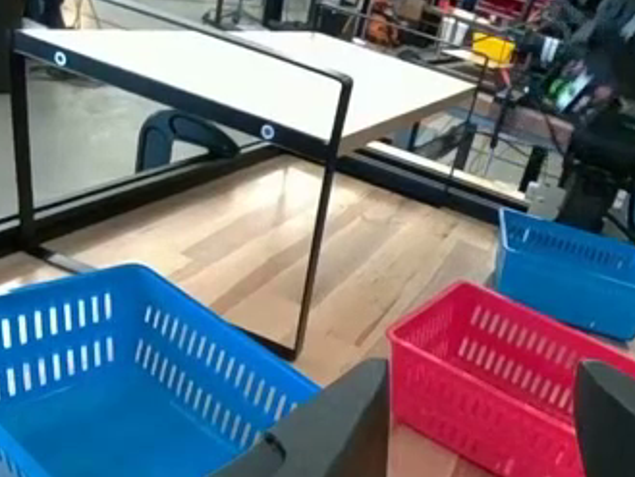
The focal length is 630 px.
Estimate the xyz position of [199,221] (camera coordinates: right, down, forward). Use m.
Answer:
(-0.097, -0.014, 0.568)

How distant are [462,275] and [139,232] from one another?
0.919ft

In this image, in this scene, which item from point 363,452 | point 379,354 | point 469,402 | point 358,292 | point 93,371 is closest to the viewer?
point 363,452

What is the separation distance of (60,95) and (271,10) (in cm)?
121.4

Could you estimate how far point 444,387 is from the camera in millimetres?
332

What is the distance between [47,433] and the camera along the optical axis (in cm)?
31.2

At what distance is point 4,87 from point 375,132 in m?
3.50

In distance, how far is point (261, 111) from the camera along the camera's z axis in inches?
13.86

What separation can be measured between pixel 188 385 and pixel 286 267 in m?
0.19

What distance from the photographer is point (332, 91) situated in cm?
42.0

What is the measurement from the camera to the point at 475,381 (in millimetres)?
319

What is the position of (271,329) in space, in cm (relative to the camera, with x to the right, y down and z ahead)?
(-2.9, 6.1, 43.1)

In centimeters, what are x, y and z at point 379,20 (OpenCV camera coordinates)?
(35.6, -120.5, 354.3)

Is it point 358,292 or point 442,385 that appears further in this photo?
point 358,292

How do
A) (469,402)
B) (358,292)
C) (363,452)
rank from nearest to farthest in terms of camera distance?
(363,452), (469,402), (358,292)

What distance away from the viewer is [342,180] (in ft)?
2.49

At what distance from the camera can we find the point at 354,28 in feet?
11.76

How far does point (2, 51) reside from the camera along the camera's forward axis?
3388 mm

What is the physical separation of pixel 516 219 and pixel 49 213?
406 mm

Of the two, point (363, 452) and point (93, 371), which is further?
point (93, 371)

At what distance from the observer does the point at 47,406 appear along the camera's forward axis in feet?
1.08

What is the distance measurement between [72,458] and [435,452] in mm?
181

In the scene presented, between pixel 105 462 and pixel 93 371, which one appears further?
pixel 93 371
